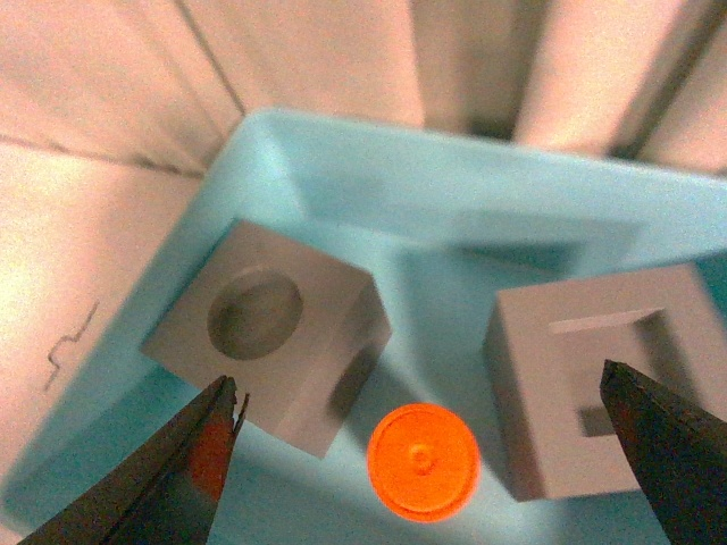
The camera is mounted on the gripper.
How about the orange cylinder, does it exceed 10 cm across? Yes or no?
no
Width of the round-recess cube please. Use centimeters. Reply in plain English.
The round-recess cube is approximately 7.9 cm in width.
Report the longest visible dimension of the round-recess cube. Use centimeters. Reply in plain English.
The longest measurement of the round-recess cube is around 11.4 cm.
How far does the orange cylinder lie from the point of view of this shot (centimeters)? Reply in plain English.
From where the picture was taken, the orange cylinder is about 18.3 cm away.
